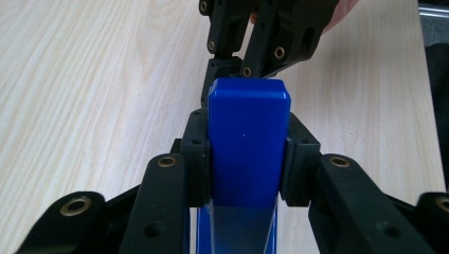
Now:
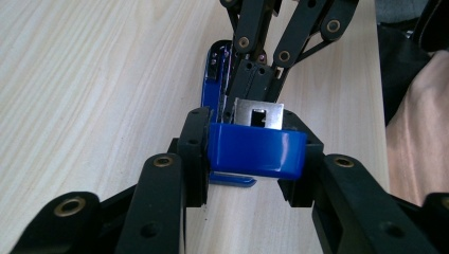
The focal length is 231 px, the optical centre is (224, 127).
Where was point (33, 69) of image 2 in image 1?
[13, 160]
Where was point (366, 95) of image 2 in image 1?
[418, 160]
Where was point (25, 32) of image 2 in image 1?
[6, 113]
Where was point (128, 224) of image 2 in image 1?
on the gripper
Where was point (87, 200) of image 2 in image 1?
on the gripper
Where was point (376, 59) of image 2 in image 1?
[428, 103]
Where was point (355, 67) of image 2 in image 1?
[398, 118]
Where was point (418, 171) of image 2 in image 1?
out of view
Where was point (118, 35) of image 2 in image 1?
[102, 106]
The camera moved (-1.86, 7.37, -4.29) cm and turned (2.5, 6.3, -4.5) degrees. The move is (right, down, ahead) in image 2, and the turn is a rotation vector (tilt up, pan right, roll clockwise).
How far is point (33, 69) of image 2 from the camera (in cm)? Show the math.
Same point in image 1: (13, 160)
Lens distortion: small
Without the rotation = (13, 160) rotated by (-2.5, -6.3, 4.5) degrees = (-43, 155)
Disparity in y = 155 − 69 = 86 px
Pixels from centre = 155 − 127 = 28 px
Depth = (focal length × move down − pixels from centre × move ahead) / disparity = (231 × 7.37 − 28 × (-4.29)) / 86 = (1702.47 − (-120.12)) / 86 = 1822.59 / 86 = 21.2 cm
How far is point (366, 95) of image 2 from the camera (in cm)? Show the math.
Same point in image 1: (418, 160)
Lens distortion: small
Without the rotation = (418, 160) rotated by (-2.5, -6.3, 4.5) degrees = (376, 180)
Disparity in y = 180 − 95 = 85 px
Pixels from centre = 180 − 127 = 53 px
Depth = (focal length × move down − pixels from centre × move ahead) / disparity = (231 × 7.37 − 53 × (-4.29)) / 85 = (1702.47 − (-227.37)) / 85 = 1929.84 / 85 = 22.7 cm
